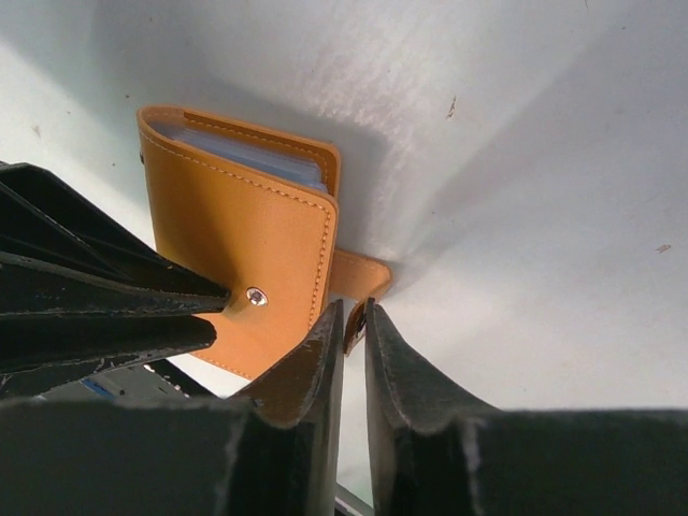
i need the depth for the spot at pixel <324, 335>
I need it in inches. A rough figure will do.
about 4 in
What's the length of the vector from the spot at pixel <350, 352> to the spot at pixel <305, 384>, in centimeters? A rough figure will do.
about 13 cm
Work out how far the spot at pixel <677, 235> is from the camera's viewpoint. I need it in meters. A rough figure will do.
about 0.13 m
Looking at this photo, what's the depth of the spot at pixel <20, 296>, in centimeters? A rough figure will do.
about 12 cm
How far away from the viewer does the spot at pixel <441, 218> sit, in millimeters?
about 154 mm
